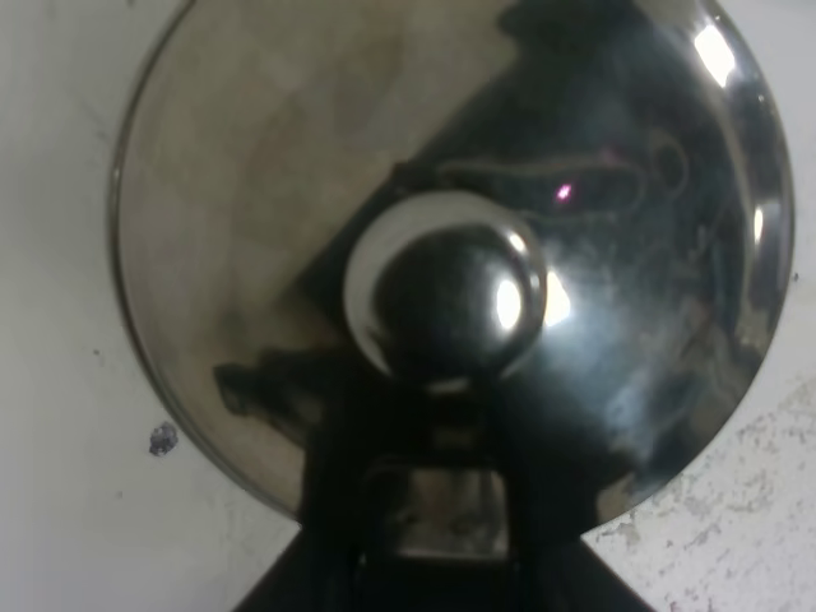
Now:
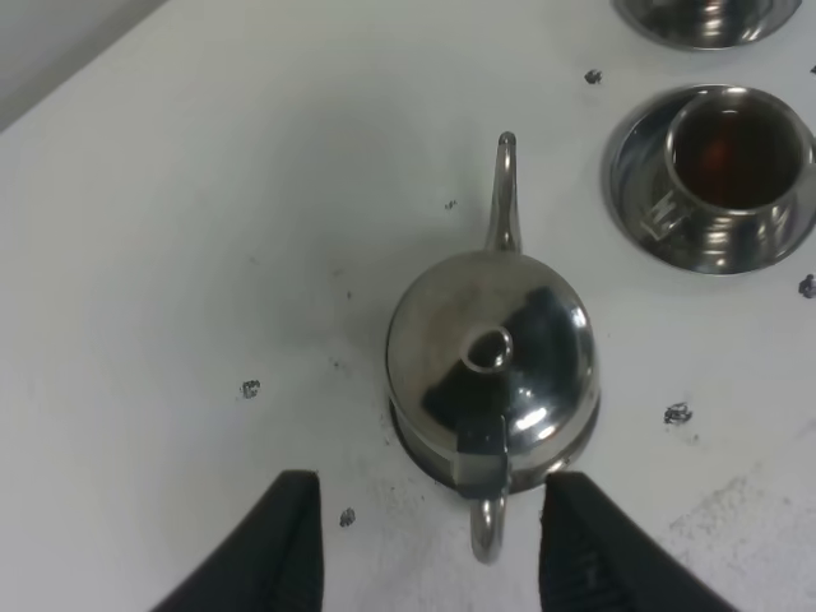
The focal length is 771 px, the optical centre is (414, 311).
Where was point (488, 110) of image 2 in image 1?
out of view
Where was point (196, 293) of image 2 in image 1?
out of view
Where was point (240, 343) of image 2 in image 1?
out of view
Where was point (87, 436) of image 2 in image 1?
out of view
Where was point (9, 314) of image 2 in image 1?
out of view
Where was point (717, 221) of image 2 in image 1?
out of view
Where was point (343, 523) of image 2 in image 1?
[163, 449]
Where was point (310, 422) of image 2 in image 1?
[82, 269]
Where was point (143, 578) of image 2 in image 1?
out of view
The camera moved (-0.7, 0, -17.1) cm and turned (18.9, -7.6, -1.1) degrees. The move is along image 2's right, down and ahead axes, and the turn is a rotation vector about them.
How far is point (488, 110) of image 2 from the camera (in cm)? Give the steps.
Match in image 1: out of view, so can't triangulate
Estimated depth ≈ 38.9 cm
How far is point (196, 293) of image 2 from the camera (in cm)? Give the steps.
Match in image 1: out of view, so can't triangulate
Estimated depth ≈ 38.7 cm
